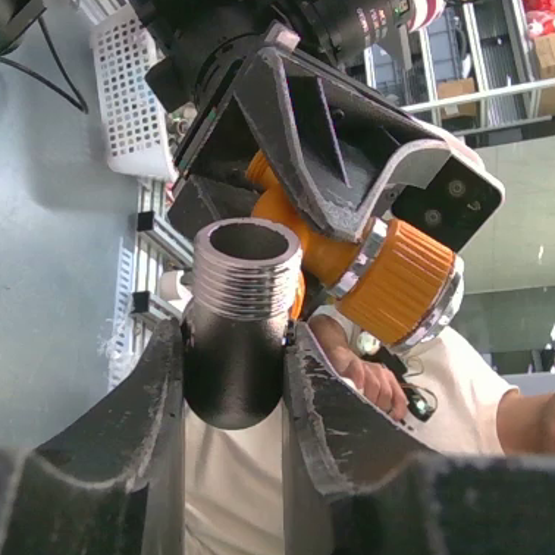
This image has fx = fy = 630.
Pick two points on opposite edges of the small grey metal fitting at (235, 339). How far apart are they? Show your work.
Real size: about 4.3 cm
Edge pixels: (223, 429), (253, 218)
Apparent size = sqrt((253 - 223)^2 + (429 - 218)^2) = 213 px
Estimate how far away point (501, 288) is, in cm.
510.3
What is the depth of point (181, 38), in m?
0.32
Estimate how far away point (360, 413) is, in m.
0.09
